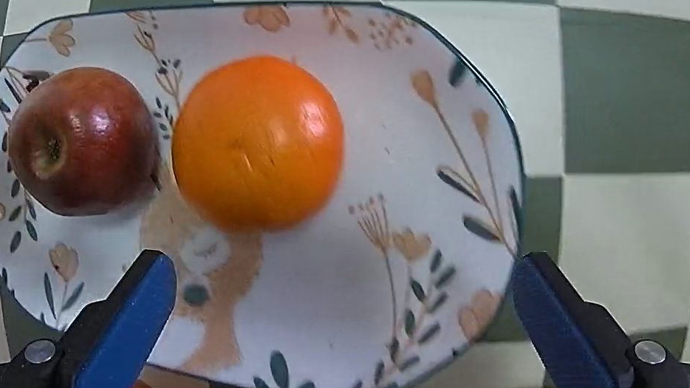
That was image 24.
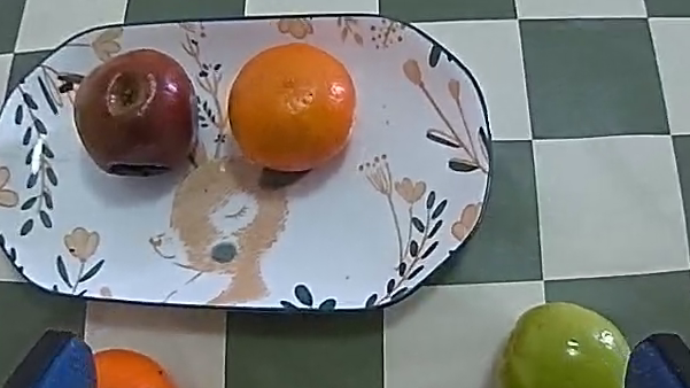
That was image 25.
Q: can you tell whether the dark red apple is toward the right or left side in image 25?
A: Left
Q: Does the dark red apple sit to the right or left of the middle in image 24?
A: Left
